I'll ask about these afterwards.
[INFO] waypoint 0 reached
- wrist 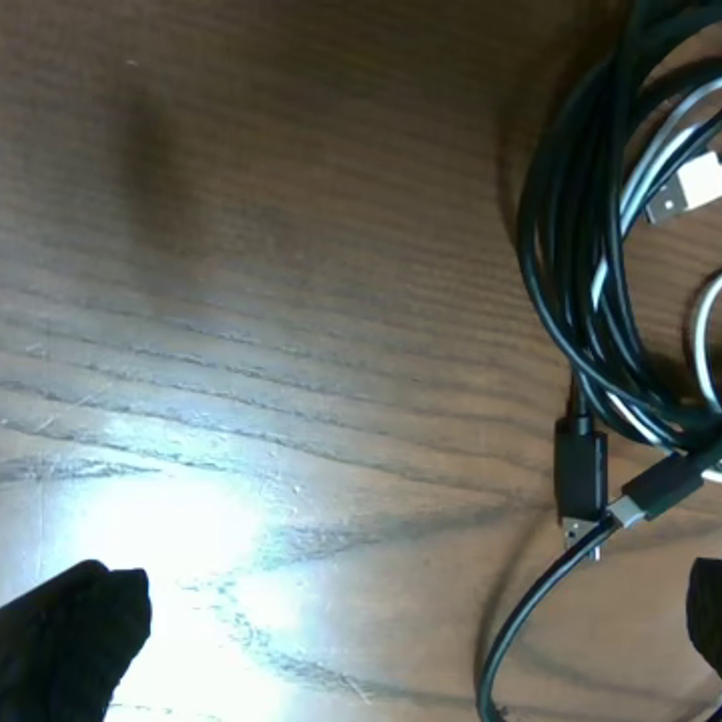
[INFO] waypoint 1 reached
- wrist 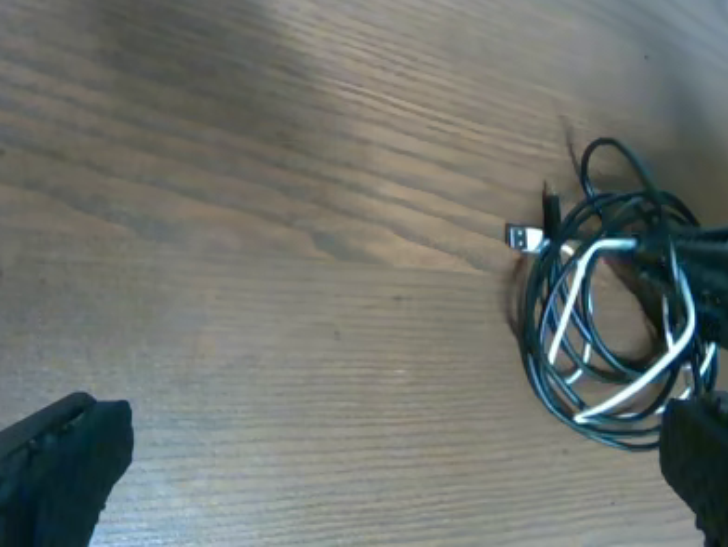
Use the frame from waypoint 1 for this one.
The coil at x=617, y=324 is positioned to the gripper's right.
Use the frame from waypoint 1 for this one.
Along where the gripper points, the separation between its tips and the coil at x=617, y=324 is 24.7 centimeters.
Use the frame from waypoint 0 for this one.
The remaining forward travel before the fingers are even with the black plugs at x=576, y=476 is 9.4 centimeters.
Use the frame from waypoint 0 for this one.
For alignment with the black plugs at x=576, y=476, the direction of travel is right.
